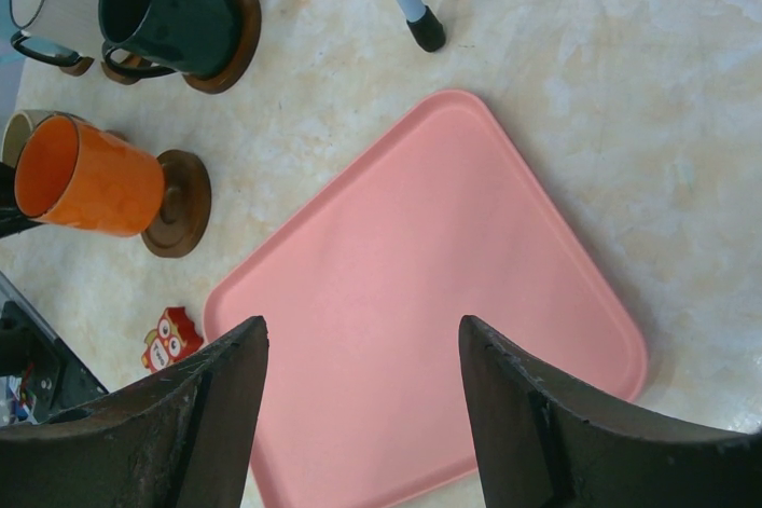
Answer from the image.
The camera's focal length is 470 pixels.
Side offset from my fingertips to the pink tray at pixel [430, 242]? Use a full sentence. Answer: The arm's lateral step to align the jaws with the pink tray at pixel [430, 242] is 4.1 cm right.
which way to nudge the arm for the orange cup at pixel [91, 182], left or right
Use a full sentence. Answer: With respect to the fingers, the orange cup at pixel [91, 182] is located on the left.
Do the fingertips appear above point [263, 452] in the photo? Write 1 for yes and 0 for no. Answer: 1.
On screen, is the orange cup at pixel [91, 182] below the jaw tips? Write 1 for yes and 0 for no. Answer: 0.
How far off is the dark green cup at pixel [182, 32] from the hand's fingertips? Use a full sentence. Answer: The distance from the fingertips to the dark green cup at pixel [182, 32] is 35.1 cm.
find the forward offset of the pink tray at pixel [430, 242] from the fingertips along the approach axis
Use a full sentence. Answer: The forward distance from the fingertips along the gripper's pointing direction to the pink tray at pixel [430, 242] is 13.3 cm.
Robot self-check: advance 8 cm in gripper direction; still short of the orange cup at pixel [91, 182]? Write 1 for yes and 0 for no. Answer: 1
